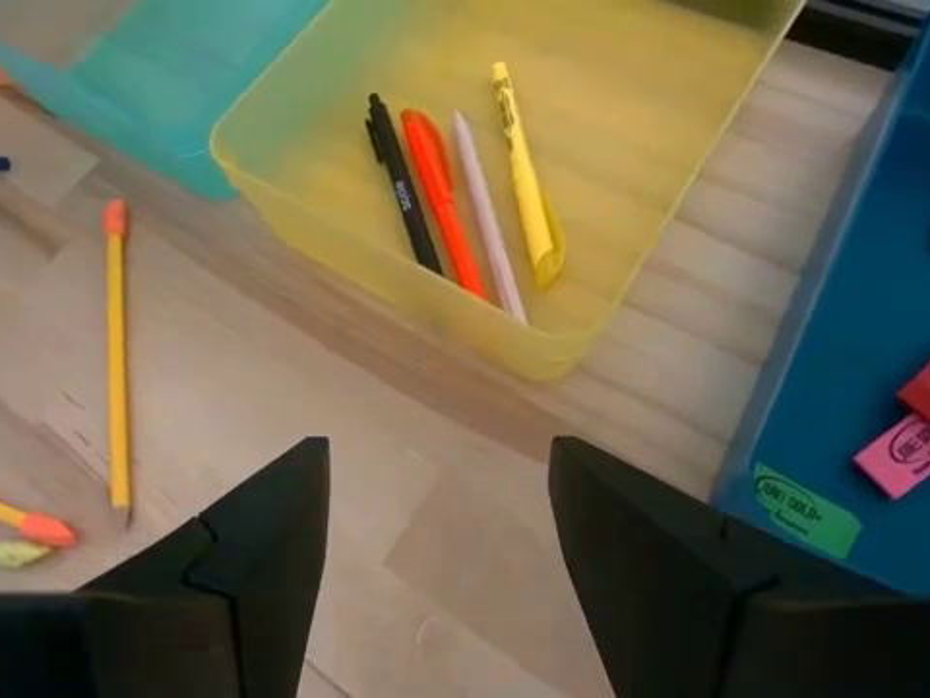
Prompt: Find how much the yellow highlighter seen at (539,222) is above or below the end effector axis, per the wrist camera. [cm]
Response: Up by 0.8 cm

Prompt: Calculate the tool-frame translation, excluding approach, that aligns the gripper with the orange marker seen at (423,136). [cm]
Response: Right by 0.4 cm / up by 4.5 cm

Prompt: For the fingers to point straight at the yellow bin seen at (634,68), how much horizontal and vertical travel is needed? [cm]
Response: Right by 12.0 cm / up by 8.0 cm

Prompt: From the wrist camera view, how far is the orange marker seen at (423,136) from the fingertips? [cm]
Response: Around 25.6 cm

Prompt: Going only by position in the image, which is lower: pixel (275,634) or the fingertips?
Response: Pixel (275,634)

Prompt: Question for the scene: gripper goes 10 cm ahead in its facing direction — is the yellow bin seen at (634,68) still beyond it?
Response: Yep

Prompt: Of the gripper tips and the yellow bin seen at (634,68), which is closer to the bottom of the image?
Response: The gripper tips

